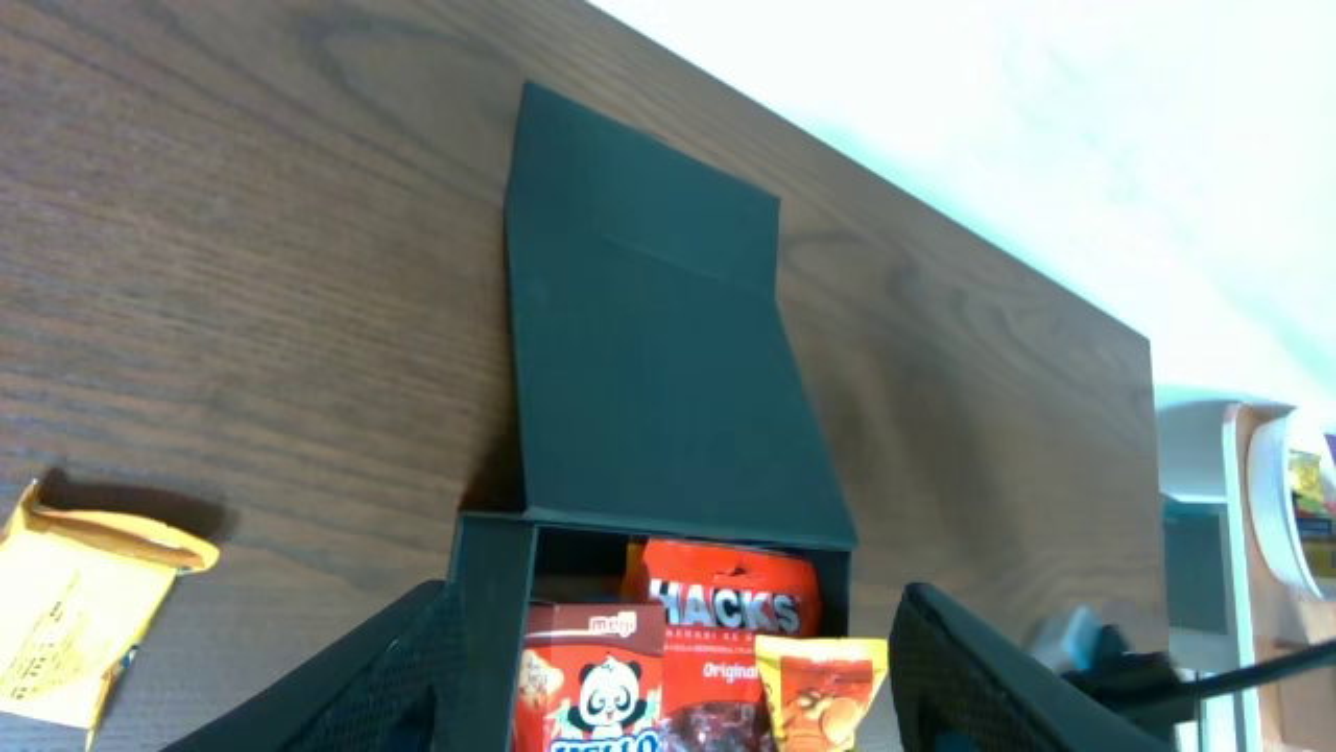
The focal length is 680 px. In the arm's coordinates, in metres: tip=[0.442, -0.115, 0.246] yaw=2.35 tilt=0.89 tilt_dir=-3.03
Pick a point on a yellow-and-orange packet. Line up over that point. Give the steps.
Yellow-and-orange packet: at (823, 675)
Spot straight below the gripper: (315, 541)
Error right in the image ~ 0.214 m
Error up in the image ~ -0.064 m
Image right, in the arm's axes = (cos(yaw), sin(yaw)) = (cos(2.35), sin(2.35)) = (-0.703, 0.711)
Image up, in the arm's axes = (-sin(yaw), cos(yaw)) = (-0.711, -0.703)
Move = error right * image right + error up * image up = 0.214 * (-0.703, 0.711) + (-0.064) * (-0.711, -0.703) = (-0.105, 0.197) m
New position = tip + move = (0.442, -0.115) + (-0.105, 0.197) = (0.337, 0.082) m
Length of the move = sqrt((-0.105)**2 + 0.197**2) = 0.223 m
Lined up to begin with (within 0.02 m)? 0.223 >= 0.02, so no
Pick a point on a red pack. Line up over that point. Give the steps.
Red pack: at (591, 659)
Spot straight below the gripper: (315, 541)
Error right in the image ~ 0.093 m
Error up in the image ~ -0.045 m
Image right, in the arm's axes = (cos(yaw), sin(yaw)) = (cos(2.35), sin(2.35)) = (-0.703, 0.711)
Image up, in the arm's axes = (-sin(yaw), cos(yaw)) = (-0.711, -0.703)
Move = error right * image right + error up * image up = 0.093 * (-0.703, 0.711) + (-0.045) * (-0.711, -0.703) = (-0.033, 0.098) m
New position = tip + move = (0.442, -0.115) + (-0.033, 0.098) = (0.409, -0.017) m
Length of the move = sqrt((-0.033)**2 + 0.098**2) = 0.103 m
Lined up to begin with (within 0.02 m)? 0.103 >= 0.02, so no
